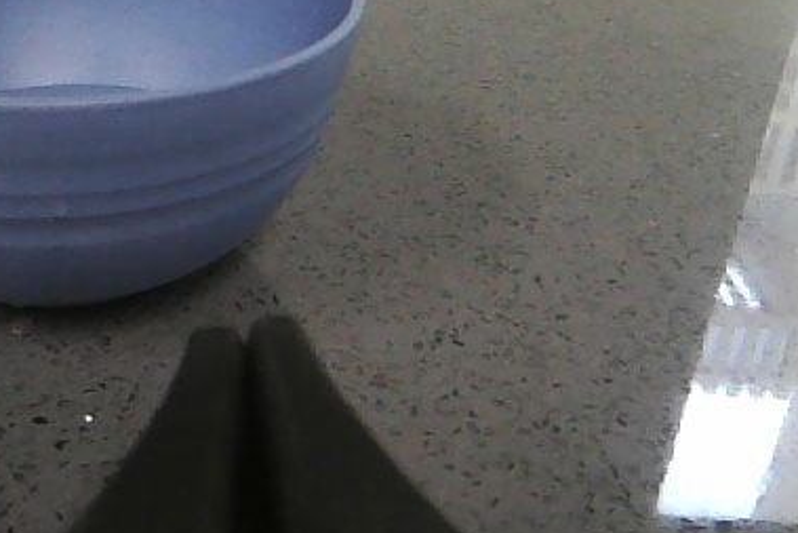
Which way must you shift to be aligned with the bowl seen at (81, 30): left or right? Left.
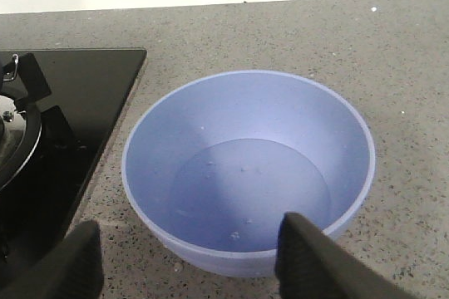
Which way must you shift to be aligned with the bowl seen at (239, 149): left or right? Right.
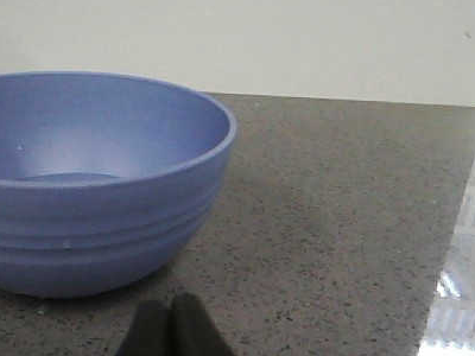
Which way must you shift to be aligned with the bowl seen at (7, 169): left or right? Left.
